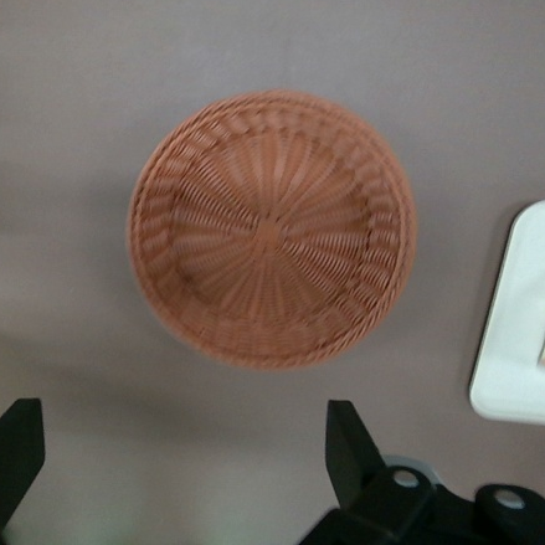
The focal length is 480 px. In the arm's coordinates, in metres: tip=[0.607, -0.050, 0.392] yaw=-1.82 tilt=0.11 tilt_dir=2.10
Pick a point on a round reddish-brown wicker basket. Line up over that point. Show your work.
Round reddish-brown wicker basket: pixel (271, 229)
Where the gripper would land: (237, 218)
Gap right in the picture ≈ 0.038 m
Gap up in the picture ≈ -0.012 m
Picture right, in the arm's axes = (cos(yaw), sin(yaw)) = (cos(-1.82), sin(-1.82)) = (-0.247, -0.969)
Picture up, in the arm's axes = (-sin(yaw), cos(yaw)) = (0.969, -0.247)
Move = gap right × picture right + gap up × picture up = 0.038 × (-0.247, -0.969) + (-0.012) × (0.969, -0.247) = (-0.021, -0.034) m
Target = tip + move = (0.607, -0.050) + (-0.021, -0.034) = (0.586, -0.084) m
Distance to move = √((-0.021)² + (-0.034)²) = 0.040 m
Lined up before the move (within 0.02 m)? 0.040 ≥ 0.02, so no
